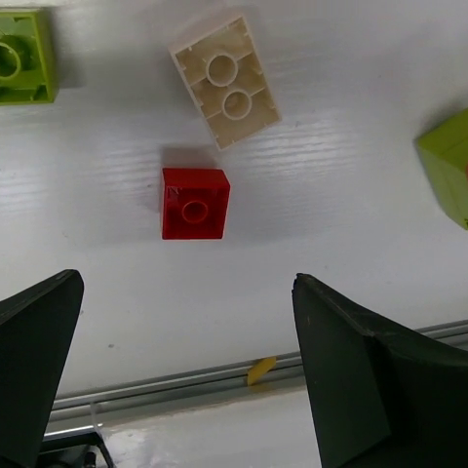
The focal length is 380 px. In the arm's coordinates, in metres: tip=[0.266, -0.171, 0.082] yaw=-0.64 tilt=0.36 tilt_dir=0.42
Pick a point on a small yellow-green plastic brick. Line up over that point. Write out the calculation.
Small yellow-green plastic brick: at (1, 46)
Spot straight below the gripper: (168, 216)
Offset right in the picture ≈ -0.059 m
Offset up in the picture ≈ 0.078 m
Picture right, in the arm's axes = (cos(yaw), sin(yaw)) = (cos(-0.64), sin(-0.64)) = (0.802, -0.597)
Picture up, in the arm's axes = (-sin(yaw), cos(yaw)) = (0.597, 0.802)
Move = offset right × picture right + offset up × picture up = -0.059 × (0.802, -0.597) + 0.078 × (0.597, 0.802) = (-0.001, 0.098) m
Target = tip + move = (0.266, -0.171) + (-0.001, 0.098) = (0.265, -0.073) m
Length of the move = √((-0.001)² + 0.098²) = 0.098 m
Lined up already (within 0.02 m)? 0.098 ≥ 0.02, so no
